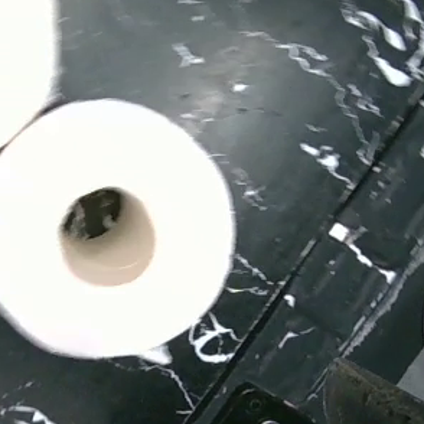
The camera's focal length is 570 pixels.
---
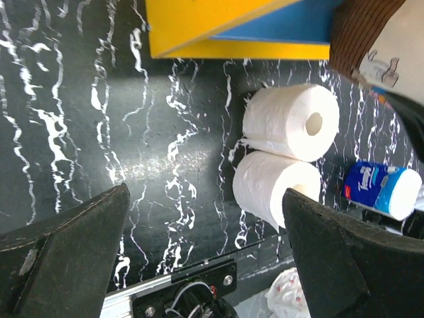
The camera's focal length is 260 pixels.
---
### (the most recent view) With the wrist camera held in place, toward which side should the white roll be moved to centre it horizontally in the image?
left

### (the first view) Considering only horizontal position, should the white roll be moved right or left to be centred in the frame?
right

